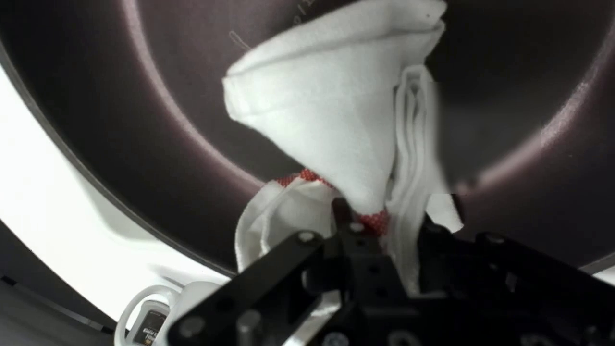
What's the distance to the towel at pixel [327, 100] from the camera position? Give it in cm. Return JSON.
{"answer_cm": 14.2}

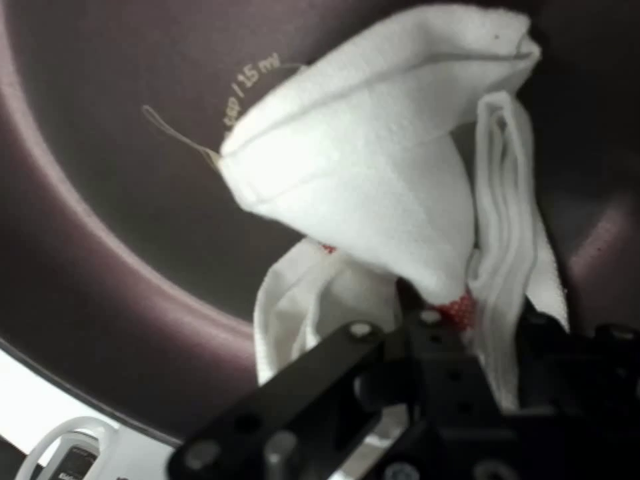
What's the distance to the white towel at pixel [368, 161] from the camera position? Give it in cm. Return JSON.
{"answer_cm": 13.9}

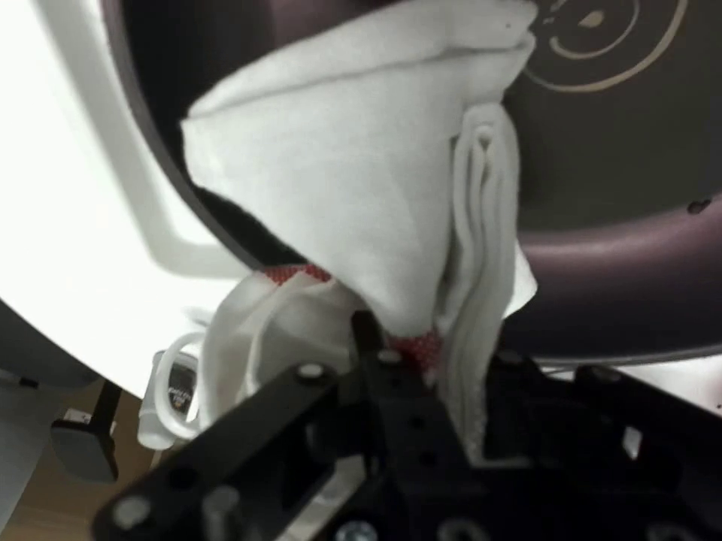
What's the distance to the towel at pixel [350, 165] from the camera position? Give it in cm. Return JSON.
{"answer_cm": 14.5}

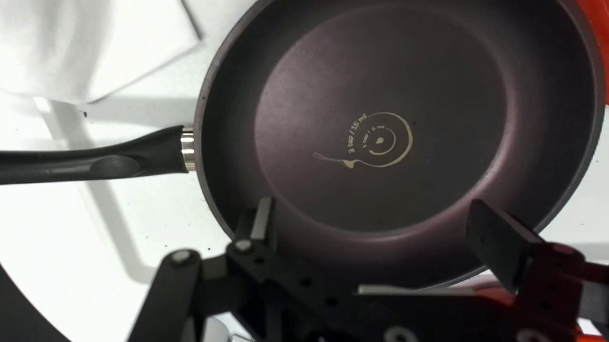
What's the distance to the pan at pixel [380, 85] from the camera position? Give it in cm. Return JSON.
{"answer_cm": 29.8}

